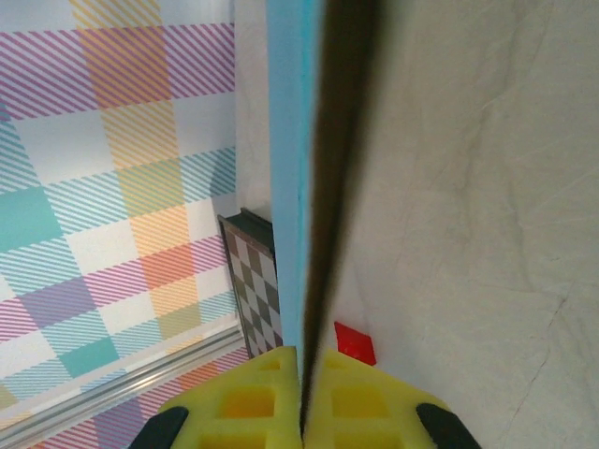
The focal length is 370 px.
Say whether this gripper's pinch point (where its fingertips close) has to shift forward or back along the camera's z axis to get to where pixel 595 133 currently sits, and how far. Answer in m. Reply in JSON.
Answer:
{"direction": "forward", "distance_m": 0.071}

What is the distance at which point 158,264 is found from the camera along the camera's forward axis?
2.116 feet

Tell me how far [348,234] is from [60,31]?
359 mm

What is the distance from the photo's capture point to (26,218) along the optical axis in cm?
47.7

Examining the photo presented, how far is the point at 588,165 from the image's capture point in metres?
0.170

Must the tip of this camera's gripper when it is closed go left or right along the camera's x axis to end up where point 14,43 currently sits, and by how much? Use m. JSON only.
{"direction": "left", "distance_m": 0.281}

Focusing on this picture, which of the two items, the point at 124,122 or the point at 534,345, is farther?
the point at 124,122

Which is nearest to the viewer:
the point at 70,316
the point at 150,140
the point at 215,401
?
the point at 215,401

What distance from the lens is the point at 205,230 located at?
65.2 centimetres

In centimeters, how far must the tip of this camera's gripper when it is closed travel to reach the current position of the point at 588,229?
16.8

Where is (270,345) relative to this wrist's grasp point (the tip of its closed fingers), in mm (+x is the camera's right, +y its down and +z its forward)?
(-37, 141, 448)

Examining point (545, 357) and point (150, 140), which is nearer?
point (545, 357)

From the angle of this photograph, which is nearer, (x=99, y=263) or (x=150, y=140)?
(x=150, y=140)

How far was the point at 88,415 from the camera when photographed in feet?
2.459

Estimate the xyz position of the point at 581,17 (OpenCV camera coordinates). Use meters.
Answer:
(0.122, -0.089, 0.156)

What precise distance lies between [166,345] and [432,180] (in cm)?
73.4

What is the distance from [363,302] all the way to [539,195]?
209 mm

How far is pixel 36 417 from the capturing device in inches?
28.30

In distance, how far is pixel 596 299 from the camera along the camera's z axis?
0.183m

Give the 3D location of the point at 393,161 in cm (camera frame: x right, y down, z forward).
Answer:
(7.4, -4.9, 27.7)

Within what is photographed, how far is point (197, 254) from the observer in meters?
0.680

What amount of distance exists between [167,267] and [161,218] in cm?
11.3

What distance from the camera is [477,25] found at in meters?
0.194

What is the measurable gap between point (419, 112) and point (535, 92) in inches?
2.89

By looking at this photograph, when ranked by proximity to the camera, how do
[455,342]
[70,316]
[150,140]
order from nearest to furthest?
[455,342], [150,140], [70,316]

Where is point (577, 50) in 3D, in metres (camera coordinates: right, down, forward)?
(0.124, -0.078, 0.161)

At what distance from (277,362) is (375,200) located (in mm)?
243
